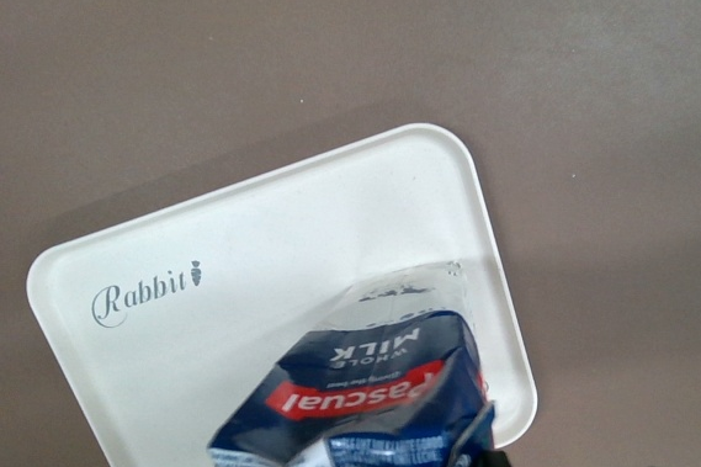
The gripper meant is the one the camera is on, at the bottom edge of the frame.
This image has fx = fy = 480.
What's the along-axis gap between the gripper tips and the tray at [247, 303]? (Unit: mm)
159 mm.

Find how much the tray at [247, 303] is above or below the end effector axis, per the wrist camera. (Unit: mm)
Up by 34 mm.

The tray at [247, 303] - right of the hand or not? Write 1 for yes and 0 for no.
0

